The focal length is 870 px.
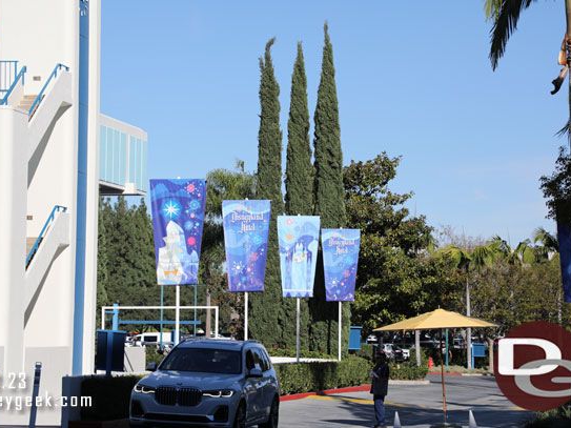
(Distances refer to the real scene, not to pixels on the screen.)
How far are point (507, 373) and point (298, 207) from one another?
1461cm

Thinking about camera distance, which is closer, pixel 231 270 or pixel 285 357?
pixel 231 270

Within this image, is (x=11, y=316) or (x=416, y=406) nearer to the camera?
(x=11, y=316)

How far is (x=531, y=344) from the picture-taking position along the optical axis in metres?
48.8

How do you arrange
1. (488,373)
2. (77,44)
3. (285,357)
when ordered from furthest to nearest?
1. (488,373)
2. (285,357)
3. (77,44)

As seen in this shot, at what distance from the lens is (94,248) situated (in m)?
28.4

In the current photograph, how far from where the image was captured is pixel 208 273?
6837cm

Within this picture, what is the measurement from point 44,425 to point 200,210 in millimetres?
8910

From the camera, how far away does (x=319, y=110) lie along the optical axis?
1923 inches

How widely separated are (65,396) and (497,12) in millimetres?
15520

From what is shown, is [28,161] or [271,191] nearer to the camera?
[28,161]

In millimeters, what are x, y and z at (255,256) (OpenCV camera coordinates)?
(-1066, 1470, 30239)

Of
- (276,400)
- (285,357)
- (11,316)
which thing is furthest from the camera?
(285,357)

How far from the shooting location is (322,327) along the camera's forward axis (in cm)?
4656

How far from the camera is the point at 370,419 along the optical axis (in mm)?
24142

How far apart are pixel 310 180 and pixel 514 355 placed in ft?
48.6

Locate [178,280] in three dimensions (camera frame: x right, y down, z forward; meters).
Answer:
(-3.33, 2.05, 26.79)

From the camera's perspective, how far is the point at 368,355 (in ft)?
163

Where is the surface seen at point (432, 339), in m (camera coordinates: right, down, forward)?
(12.27, 10.43, 72.29)

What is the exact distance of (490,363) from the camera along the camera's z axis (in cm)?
5821

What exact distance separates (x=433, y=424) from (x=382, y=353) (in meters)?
2.54

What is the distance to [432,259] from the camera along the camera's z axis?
52086 millimetres

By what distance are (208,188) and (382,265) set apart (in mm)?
16083
